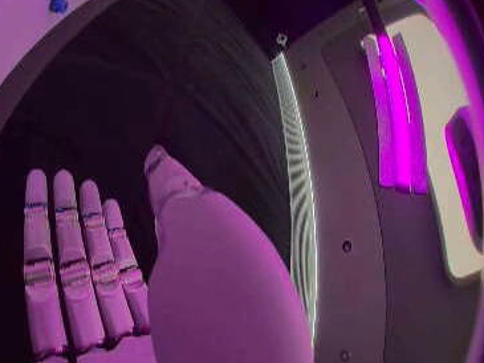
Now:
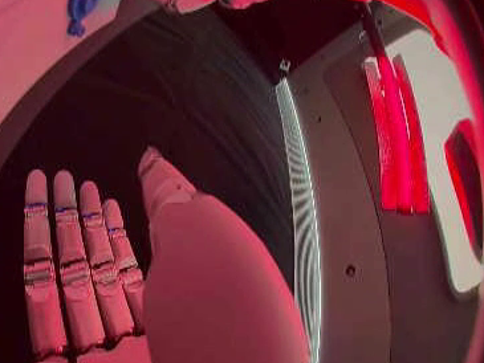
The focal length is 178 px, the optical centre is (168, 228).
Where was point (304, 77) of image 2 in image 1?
[301, 52]
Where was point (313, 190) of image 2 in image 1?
[309, 162]
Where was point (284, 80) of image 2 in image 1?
[281, 54]
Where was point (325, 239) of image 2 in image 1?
[321, 213]
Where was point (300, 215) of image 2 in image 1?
[297, 190]
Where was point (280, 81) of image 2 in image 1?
[277, 55]
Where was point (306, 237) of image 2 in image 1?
[303, 213]
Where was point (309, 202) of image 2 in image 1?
[306, 177]
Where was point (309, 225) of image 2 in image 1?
[306, 201]
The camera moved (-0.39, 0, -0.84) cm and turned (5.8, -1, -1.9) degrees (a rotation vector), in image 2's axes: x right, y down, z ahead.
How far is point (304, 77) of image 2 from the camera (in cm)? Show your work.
Same point in image 1: (301, 52)
Lens distortion: too large to triangulate
Depth by eye ≈ 158.9 cm
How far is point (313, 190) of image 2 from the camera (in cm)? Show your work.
Same point in image 1: (309, 162)
Lens distortion: too large to triangulate
Depth by eye ≈ 146.6 cm
